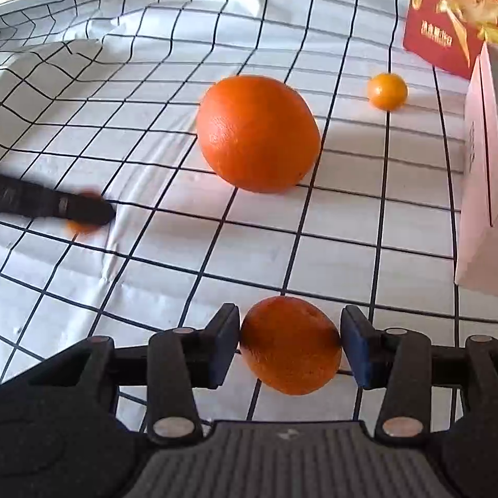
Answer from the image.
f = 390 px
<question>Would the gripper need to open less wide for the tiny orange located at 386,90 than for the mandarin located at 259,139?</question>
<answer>yes</answer>
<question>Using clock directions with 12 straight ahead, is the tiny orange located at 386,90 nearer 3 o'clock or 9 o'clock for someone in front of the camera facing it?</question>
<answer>9 o'clock</answer>
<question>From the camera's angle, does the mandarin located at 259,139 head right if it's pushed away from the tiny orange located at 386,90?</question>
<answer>no</answer>
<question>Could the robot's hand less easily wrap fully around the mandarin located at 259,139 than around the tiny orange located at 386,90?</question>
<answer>yes</answer>
